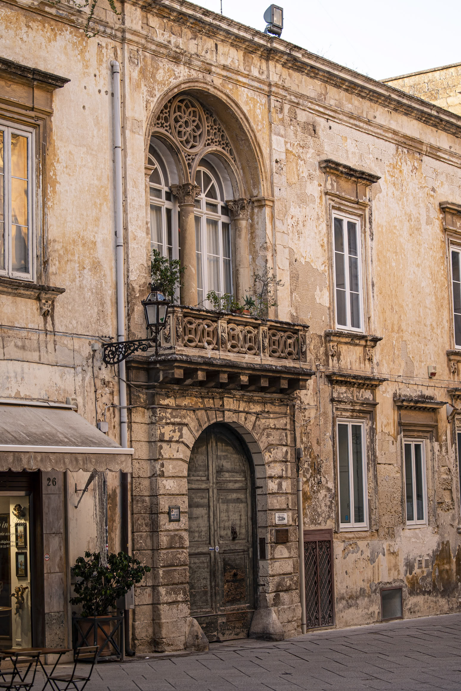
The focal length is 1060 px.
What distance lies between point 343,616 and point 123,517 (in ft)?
16.5

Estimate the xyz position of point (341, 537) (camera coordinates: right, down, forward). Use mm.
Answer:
(1784, 3098, 16988)

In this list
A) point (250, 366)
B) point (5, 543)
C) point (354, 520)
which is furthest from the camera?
point (354, 520)

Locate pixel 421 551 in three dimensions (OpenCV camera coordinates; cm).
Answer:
(341, 368, 1877)

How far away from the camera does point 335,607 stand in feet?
54.6

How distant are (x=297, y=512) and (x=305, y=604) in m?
1.39

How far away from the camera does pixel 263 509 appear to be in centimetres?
1558

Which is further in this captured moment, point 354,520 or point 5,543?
point 354,520

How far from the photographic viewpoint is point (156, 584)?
13684mm

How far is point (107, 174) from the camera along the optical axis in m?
14.1

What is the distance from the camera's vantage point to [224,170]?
660 inches

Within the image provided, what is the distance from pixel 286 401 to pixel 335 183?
13.6 ft

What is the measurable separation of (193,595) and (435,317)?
808 cm

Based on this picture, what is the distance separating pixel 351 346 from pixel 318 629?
185 inches

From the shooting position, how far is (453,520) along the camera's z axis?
19.7 meters

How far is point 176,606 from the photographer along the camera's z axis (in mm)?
13820

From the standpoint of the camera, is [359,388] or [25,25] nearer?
[25,25]

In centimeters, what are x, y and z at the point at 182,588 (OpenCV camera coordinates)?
(-63, 322, 1397)

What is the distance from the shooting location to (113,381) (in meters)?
13.7

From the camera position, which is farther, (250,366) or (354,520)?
(354,520)

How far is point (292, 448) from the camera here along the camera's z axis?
16.2 meters

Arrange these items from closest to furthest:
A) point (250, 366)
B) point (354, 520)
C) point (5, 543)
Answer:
point (5, 543)
point (250, 366)
point (354, 520)

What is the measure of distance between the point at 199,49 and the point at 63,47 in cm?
271
